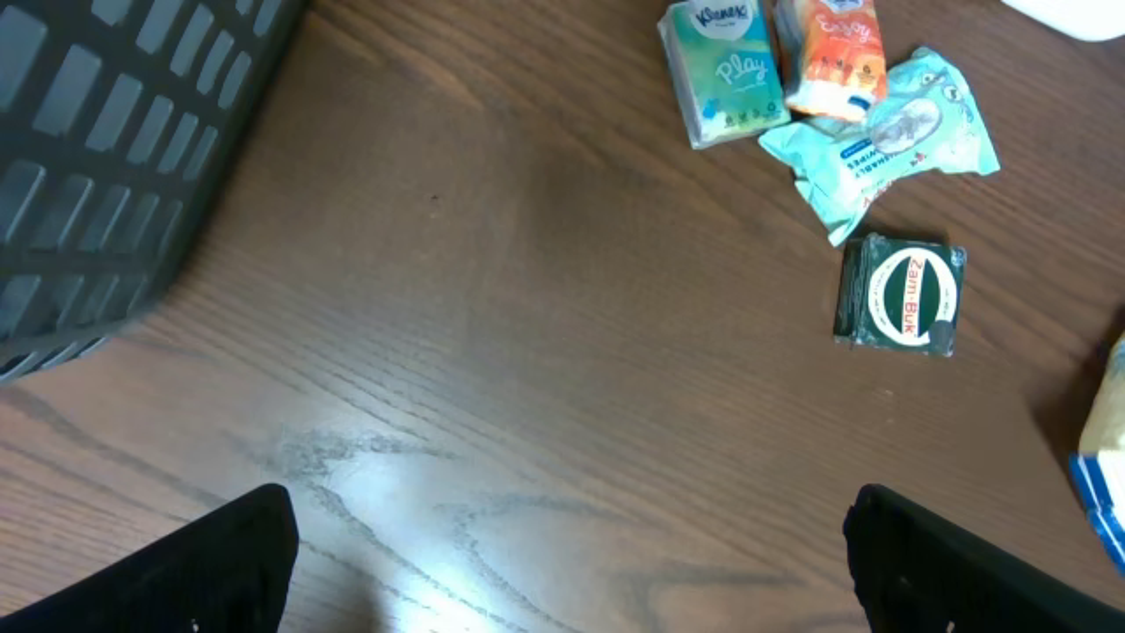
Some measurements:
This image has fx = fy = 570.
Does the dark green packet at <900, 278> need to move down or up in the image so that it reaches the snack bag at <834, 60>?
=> up
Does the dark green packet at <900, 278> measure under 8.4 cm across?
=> yes
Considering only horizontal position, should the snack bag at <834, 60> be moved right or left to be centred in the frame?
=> left
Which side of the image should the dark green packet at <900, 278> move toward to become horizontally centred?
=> left
